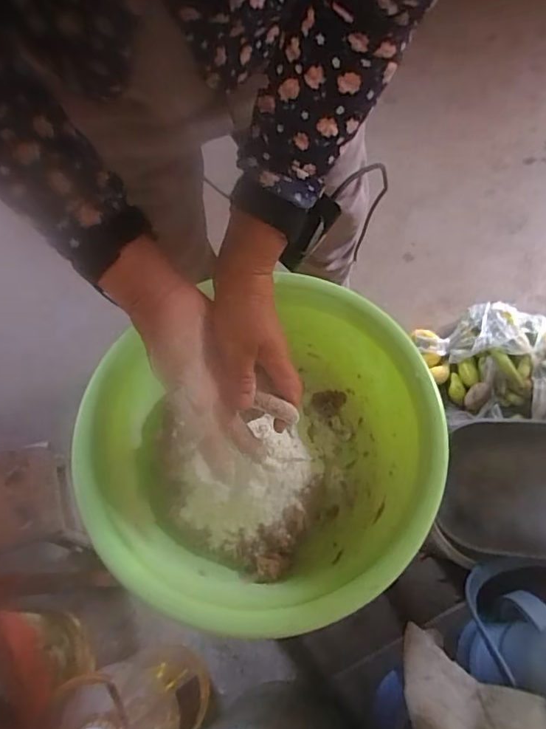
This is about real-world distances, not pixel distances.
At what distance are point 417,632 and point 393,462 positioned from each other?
287 mm

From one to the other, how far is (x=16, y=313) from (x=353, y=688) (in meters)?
1.080

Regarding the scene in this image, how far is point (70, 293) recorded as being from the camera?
46.00 inches

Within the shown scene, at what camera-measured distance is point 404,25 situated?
12.82 inches

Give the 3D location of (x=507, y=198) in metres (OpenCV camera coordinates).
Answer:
(0.618, -0.430, 1.273)

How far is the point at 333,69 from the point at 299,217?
0.328ft

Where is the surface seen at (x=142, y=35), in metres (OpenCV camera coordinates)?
(-0.087, -0.221, 0.355)

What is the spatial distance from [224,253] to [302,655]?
82.3cm

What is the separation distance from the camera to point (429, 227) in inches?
48.95

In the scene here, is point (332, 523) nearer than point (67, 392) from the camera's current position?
Yes

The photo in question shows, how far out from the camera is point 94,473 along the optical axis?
469 mm

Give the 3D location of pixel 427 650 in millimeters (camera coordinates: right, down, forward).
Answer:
(205, 376, 608)

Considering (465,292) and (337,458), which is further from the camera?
(465,292)

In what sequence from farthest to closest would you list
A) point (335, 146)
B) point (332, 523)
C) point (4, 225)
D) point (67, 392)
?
point (4, 225)
point (67, 392)
point (332, 523)
point (335, 146)

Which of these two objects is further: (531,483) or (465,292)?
(465,292)

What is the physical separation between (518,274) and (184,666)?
113.3 cm

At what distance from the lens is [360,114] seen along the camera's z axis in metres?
0.354

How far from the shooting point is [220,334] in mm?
396

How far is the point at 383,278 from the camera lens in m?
1.210

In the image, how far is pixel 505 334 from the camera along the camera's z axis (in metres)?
0.992

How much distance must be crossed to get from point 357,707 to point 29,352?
101.0 centimetres

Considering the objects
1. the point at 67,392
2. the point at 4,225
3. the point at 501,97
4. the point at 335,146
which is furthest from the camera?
the point at 501,97

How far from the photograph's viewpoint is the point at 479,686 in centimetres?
56.7
